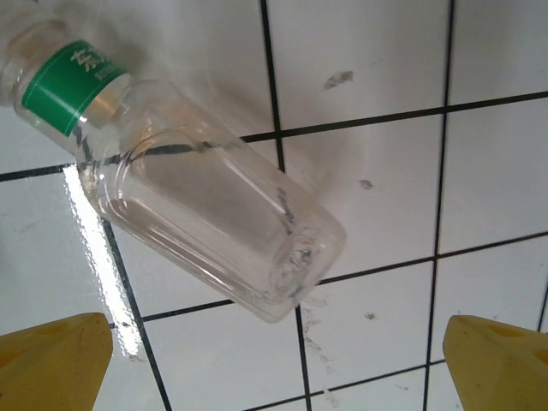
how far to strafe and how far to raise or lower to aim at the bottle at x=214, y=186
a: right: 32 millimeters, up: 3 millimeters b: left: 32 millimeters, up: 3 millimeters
b: left: 32 millimeters, up: 3 millimeters
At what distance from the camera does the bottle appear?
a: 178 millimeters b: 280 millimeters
a: 178 millimeters
